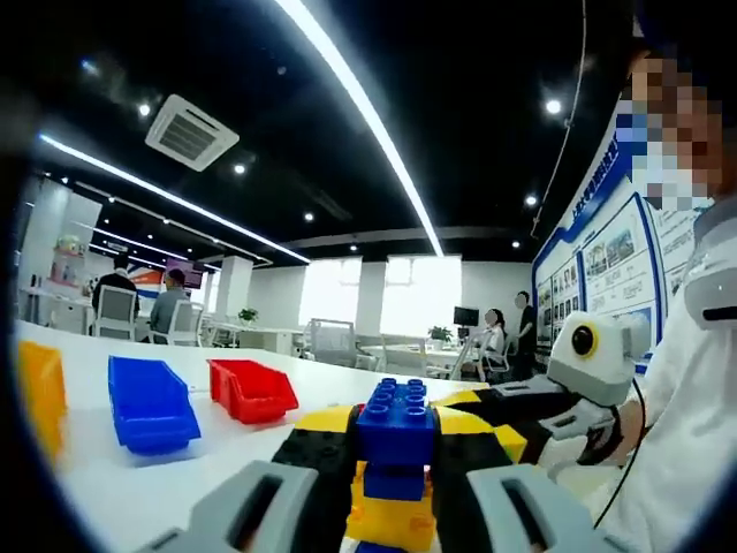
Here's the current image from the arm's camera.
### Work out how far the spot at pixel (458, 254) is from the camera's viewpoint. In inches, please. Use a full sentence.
The spot at pixel (458, 254) appears at a camera distance of 190.9 inches.

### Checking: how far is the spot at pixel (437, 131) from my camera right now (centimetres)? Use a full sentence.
The estimated depth of the spot at pixel (437, 131) from the camera is 204.6 centimetres.

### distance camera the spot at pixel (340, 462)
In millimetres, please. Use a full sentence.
The distance from the camera to the spot at pixel (340, 462) is 60 millimetres.

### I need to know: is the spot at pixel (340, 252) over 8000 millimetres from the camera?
No

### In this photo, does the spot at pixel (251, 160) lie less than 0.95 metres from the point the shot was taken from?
No

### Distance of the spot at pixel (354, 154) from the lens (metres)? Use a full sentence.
The range from the camera to the spot at pixel (354, 154) is 2.479 metres.

